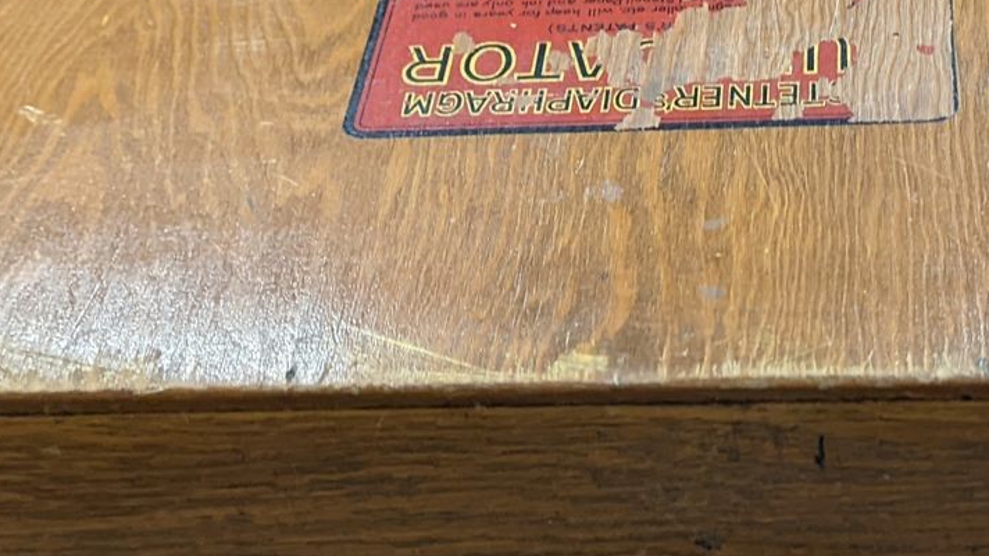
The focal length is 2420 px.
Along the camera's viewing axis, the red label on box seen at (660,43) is 47 centimetres out.
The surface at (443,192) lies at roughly 45 centimetres from the camera.
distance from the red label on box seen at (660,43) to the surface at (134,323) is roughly 11 centimetres
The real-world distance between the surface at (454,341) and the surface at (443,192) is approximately 4 centimetres.
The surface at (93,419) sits 43 centimetres from the camera.
